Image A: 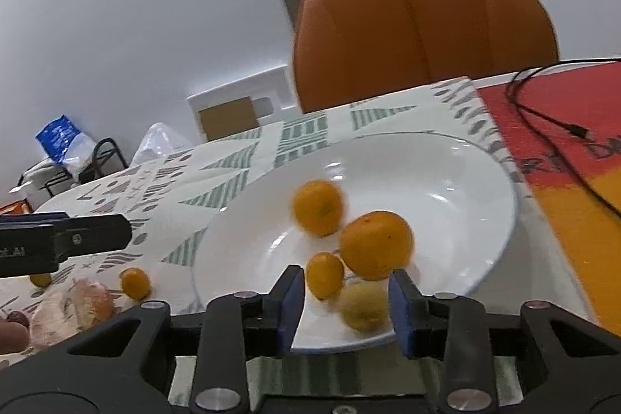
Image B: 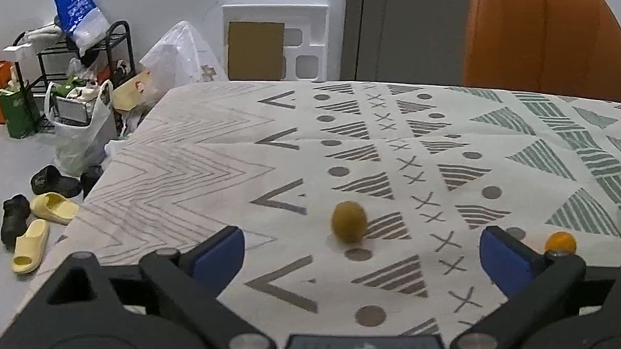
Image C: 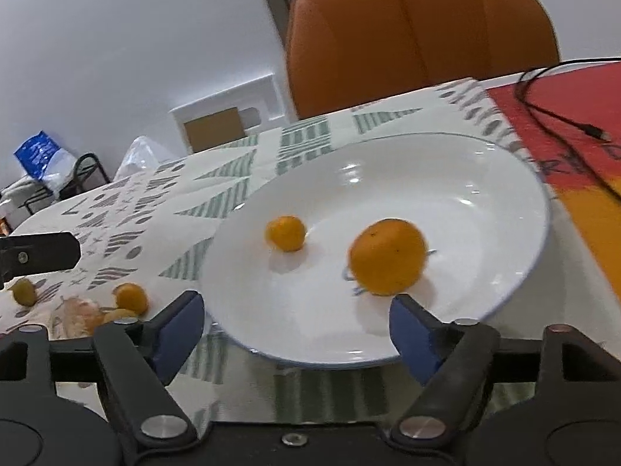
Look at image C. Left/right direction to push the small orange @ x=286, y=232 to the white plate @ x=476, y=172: right.
